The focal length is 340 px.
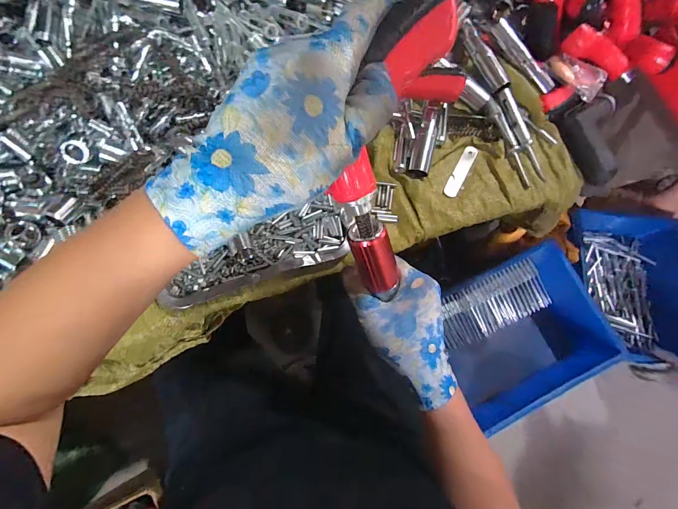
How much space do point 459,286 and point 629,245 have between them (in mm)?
642

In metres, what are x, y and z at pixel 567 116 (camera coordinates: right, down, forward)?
(0.326, -0.198, 0.480)

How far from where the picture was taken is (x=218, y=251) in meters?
0.424

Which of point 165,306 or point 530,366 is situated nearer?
point 165,306

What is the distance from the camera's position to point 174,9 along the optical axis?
1.499 feet

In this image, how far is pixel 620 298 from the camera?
101.2 centimetres

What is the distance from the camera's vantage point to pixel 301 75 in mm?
160

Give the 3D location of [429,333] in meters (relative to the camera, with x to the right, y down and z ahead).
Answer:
(0.080, 0.070, 0.298)

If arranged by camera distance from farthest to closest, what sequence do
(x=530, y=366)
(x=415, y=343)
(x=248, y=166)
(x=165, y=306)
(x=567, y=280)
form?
(x=530, y=366) → (x=567, y=280) → (x=165, y=306) → (x=415, y=343) → (x=248, y=166)

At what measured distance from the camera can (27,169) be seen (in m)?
0.398

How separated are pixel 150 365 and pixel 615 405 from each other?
4.013ft

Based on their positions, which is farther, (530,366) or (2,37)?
(530,366)

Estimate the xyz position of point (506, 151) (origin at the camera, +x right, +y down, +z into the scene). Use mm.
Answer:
(236, -145, 475)

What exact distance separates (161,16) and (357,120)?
447 mm

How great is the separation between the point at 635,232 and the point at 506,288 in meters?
0.545

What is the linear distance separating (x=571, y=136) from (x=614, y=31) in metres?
0.172

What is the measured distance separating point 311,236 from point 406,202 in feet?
0.449

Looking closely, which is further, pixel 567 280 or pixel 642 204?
pixel 642 204

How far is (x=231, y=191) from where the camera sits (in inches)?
6.40

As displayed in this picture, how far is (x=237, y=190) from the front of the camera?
16.3 centimetres

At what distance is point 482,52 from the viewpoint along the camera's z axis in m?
0.478

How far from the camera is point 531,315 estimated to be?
87.1 centimetres

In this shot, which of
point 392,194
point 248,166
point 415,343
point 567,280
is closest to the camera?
point 248,166
